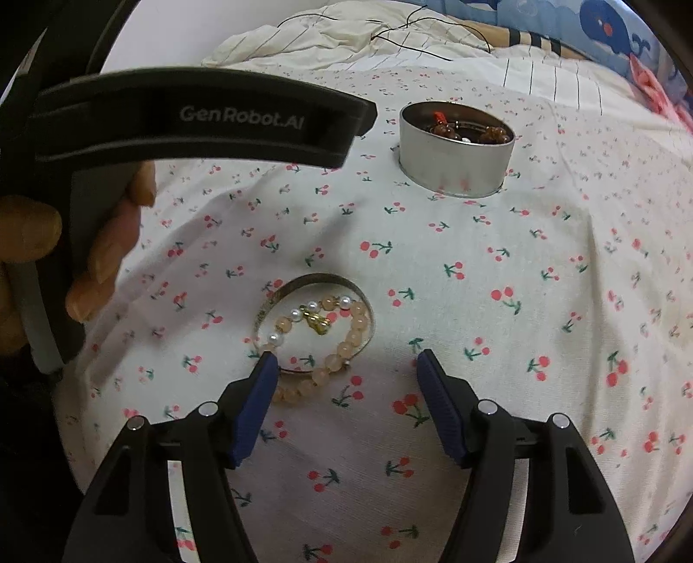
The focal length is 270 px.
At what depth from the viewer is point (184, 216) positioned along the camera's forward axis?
8.95 inches

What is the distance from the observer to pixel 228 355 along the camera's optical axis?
0.132 metres

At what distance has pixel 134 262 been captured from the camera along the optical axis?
0.192m

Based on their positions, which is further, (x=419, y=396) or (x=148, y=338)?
(x=148, y=338)

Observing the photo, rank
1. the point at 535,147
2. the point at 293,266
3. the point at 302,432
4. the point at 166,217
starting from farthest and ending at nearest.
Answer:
the point at 166,217
the point at 535,147
the point at 293,266
the point at 302,432

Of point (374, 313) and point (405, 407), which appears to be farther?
point (374, 313)

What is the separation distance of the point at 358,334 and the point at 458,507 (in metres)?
0.095

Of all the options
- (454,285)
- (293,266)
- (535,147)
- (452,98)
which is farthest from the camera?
(452,98)

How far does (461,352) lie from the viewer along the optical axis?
116 mm

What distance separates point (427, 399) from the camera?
3.86 inches

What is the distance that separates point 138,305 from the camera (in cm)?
15.5

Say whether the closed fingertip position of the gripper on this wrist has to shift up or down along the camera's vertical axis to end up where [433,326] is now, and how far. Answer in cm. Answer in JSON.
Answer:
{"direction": "up", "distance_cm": 1.9}

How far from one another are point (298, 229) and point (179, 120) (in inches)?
5.60

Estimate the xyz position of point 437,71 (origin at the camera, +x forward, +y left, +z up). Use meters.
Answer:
(0.356, -0.171, 0.417)

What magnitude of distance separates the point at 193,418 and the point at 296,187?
185 millimetres

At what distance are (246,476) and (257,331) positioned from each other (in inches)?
3.09

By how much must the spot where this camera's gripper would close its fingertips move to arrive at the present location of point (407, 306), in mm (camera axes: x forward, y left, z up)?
(5, -29, 28)

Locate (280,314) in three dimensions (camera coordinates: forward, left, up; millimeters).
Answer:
(146, 38, -13)

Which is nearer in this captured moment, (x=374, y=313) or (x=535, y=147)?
(x=374, y=313)

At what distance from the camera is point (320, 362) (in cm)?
12.7

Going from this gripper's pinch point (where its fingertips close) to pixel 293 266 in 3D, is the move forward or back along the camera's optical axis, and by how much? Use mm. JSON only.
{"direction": "forward", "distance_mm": 34}

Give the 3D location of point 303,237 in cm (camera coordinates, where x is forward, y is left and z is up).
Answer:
(17.2, 2.9, 3.5)

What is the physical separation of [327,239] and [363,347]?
0.073 m

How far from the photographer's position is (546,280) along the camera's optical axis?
0.391 ft

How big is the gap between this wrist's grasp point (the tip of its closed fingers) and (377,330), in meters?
0.022

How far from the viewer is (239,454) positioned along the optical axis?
0.213 feet
